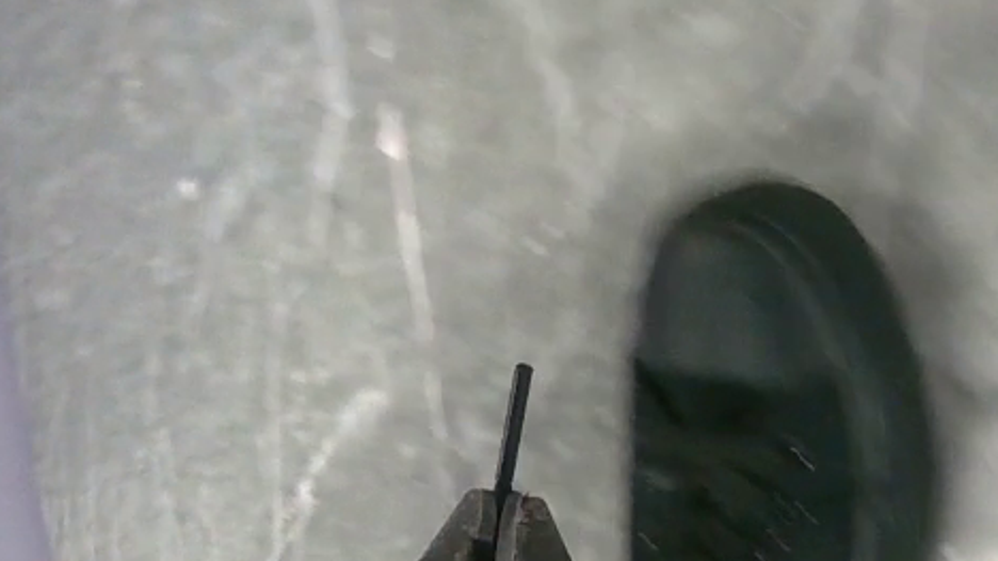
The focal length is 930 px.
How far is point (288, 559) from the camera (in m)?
0.50
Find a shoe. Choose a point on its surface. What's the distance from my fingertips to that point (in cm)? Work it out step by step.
Where the fingertips would meet: at (507, 517), depth ≈ 14.9 cm
Shoe: at (781, 406), depth ≈ 24.2 cm
Ahead = object depth − fingertip depth = 24.2 − 14.9 = 9.3 cm
Right of the fingertips ≈ 6.8 cm
Down from the fingertips ≈ -1.7 cm
Straight-line distance = √(ahead² + right² + down²) = √(9.3² + 6.8² + (-1.7)²) = 11.6 cm
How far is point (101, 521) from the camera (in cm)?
66.6
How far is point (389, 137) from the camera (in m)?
0.39
